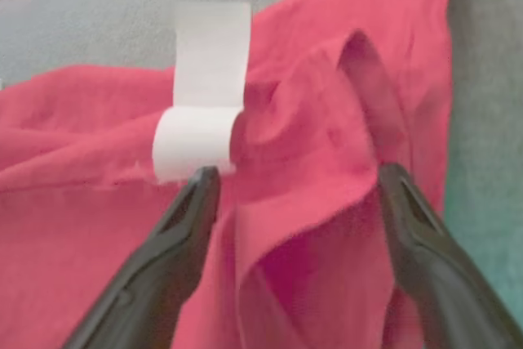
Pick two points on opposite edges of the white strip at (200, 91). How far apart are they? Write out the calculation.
True size ~ 2.3 cm
Edges: (173, 87), (243, 98)
Size in the image = sqrt((243 - 173)**2 + (98 - 87)**2) = 71 px
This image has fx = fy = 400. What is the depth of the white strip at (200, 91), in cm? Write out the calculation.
Depth = focal length * true size / size in the image = 400 * 2.3 / 71 = 13.0 cm
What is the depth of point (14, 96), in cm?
19.8
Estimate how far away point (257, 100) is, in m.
0.147
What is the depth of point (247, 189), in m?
0.133
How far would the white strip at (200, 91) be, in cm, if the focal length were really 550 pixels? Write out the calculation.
Depth = focal length * true size / size in the image = 550 * 2.3 / 71 = 17.8 cm
